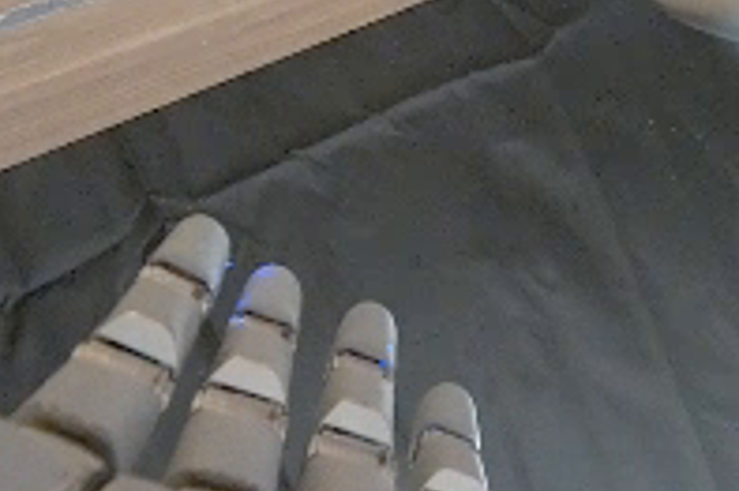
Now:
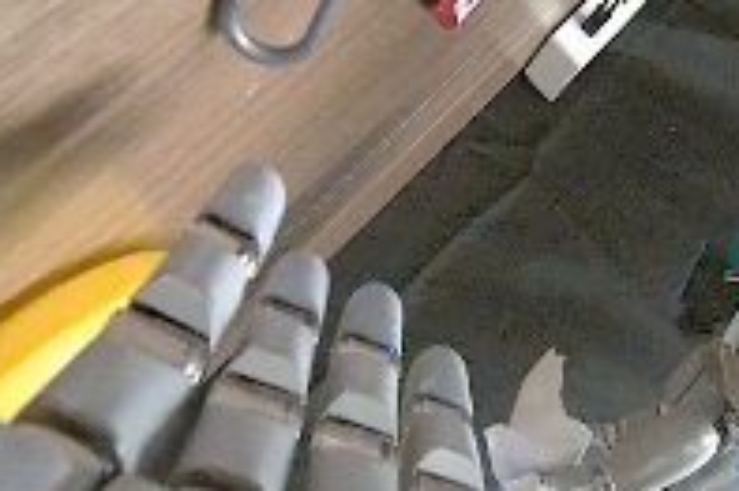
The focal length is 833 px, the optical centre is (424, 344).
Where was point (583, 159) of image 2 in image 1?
[594, 62]
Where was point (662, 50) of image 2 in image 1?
out of view
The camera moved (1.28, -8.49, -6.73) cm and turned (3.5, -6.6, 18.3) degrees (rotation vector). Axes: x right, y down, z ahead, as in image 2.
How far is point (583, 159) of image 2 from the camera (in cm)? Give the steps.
Match in image 1: (594, 62)
Lens distortion: small, but non-square pixels can throw off triangulation
Depth ~ 91.5 cm
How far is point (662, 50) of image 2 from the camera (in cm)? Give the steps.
Match in image 1: out of view, so can't triangulate
Depth ~ 98.3 cm
